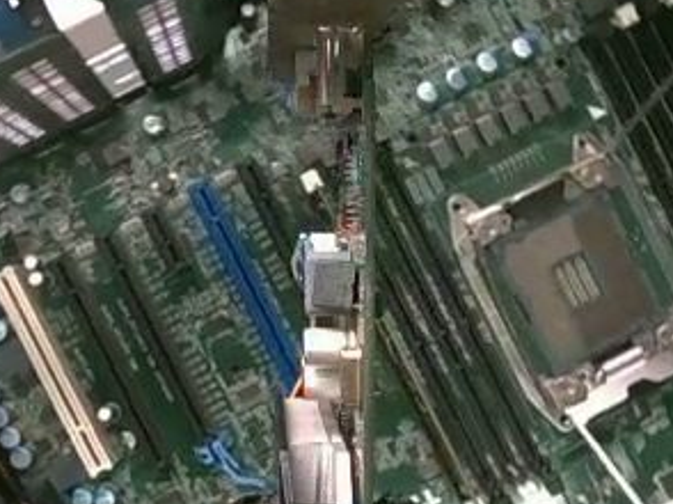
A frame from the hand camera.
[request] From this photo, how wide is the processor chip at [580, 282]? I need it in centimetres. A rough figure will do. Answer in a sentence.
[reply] The estimated width of the processor chip at [580, 282] is 5cm.
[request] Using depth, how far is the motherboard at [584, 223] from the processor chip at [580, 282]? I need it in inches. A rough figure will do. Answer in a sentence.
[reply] A straight line from the motherboard at [584, 223] to the processor chip at [580, 282] would be 1in long.
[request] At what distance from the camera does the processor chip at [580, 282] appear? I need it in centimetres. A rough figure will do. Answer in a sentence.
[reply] From where the picture was taken, the processor chip at [580, 282] is about 35cm away.
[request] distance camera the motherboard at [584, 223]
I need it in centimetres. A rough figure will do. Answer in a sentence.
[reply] From the viewpoint of this photo, the motherboard at [584, 223] is 35cm away.
